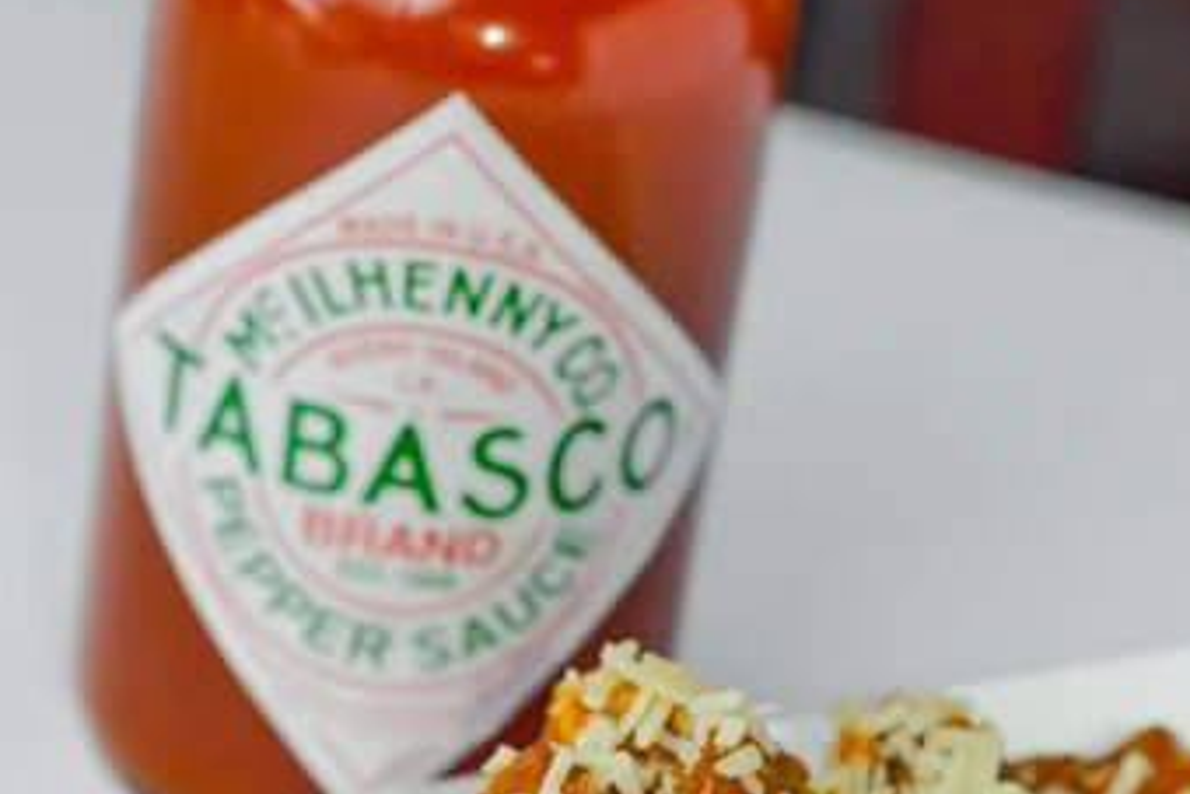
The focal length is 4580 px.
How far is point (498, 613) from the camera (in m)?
0.522
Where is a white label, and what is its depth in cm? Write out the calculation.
Position in the image: (407, 442)
Opposite edges: (344, 792), (470, 106)
Apparent size = √((470 - 344)² + (792 - 106)²) = 697 px
True size ≈ 7.8 cm
Distance = focal length × true size / apparent size = 4580 × 7.8 / 697 = 51.3 cm
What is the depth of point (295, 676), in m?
0.525
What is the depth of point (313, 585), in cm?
51.6
